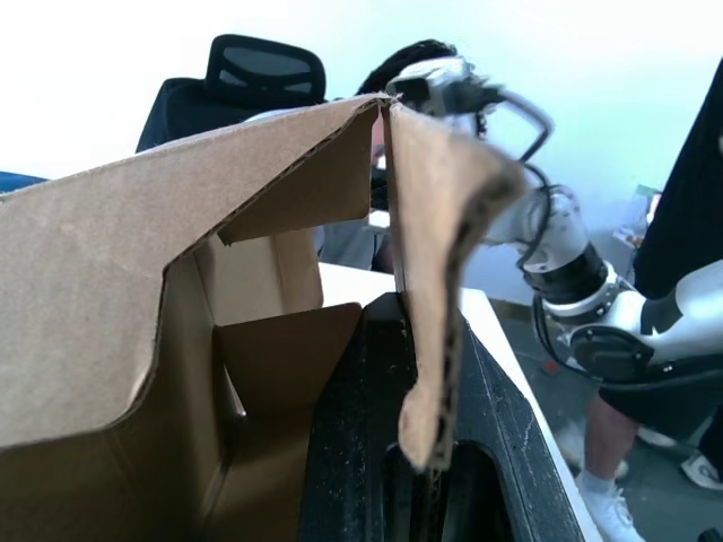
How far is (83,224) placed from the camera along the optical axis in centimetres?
5.7

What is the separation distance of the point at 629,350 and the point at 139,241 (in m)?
0.411

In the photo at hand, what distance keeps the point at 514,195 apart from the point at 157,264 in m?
0.047

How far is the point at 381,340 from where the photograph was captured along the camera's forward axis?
73 millimetres

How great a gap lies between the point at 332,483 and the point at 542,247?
345 mm

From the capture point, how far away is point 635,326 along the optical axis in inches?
14.62

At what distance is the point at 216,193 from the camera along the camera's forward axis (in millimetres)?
57

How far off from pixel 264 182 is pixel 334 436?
0.117 feet

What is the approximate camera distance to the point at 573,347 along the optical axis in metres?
0.404

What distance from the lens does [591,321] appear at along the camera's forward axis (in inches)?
15.28

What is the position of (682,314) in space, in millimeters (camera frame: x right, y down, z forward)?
(247, 35, 341)

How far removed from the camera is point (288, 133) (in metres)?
0.059

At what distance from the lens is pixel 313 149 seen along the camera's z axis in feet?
0.196

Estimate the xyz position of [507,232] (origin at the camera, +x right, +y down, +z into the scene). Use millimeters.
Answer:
(117, -30, 361)

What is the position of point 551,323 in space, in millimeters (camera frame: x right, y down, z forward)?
(195, 56, 459)

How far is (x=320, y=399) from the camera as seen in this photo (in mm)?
67

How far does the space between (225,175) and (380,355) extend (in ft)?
0.117
